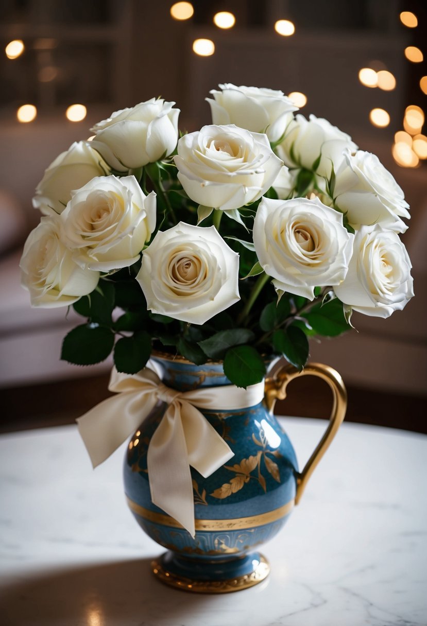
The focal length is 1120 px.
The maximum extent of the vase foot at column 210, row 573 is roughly 10.8 cm.
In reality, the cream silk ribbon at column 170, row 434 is 13.6 cm wide.
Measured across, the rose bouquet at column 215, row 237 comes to 32.2 cm.
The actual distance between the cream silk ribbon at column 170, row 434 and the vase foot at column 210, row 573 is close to 14.6 cm.
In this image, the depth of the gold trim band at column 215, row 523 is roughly 99.5 cm.
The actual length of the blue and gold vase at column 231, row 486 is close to 22.3 cm.
